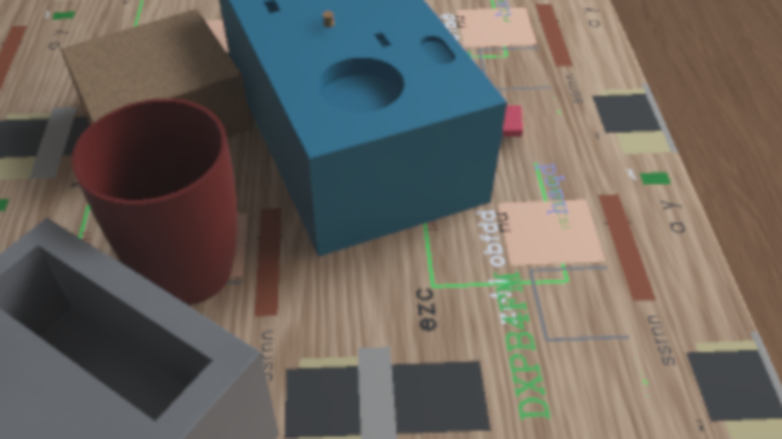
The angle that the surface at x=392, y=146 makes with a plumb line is 1 deg.
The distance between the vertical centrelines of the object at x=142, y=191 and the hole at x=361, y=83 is 11 centimetres.
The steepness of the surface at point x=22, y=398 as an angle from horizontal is 0 deg.
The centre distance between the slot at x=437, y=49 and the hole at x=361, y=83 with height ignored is 5 centimetres.
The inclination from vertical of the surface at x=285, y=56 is 90 deg.
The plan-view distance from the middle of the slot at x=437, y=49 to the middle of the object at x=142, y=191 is 15 centimetres.
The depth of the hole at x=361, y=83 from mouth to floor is 1 centimetre.
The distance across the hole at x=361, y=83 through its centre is 4 centimetres.
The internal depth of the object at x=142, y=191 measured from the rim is 8 centimetres.
